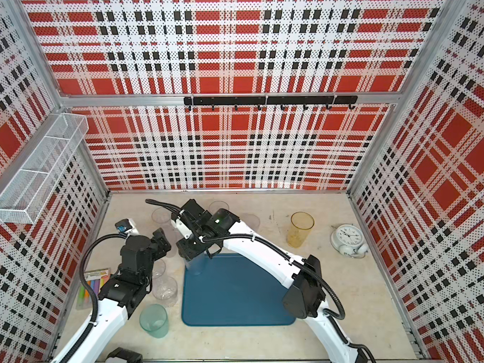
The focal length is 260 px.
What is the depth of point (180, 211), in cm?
65.5
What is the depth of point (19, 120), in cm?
74.8
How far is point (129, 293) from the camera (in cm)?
55.9
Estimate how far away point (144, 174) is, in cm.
121.9
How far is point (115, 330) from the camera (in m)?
0.52
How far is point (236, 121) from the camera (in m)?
1.00
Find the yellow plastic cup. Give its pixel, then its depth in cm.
(300, 225), 93.3 cm
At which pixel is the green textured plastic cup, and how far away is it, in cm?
(154, 321), 84.9 cm
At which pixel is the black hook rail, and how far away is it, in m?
(210, 101), 0.897 m
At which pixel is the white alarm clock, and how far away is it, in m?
(347, 239), 1.009 m
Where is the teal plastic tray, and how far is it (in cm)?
(218, 290), 91.1 cm
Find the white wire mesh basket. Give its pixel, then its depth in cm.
(29, 190), 71.5 cm
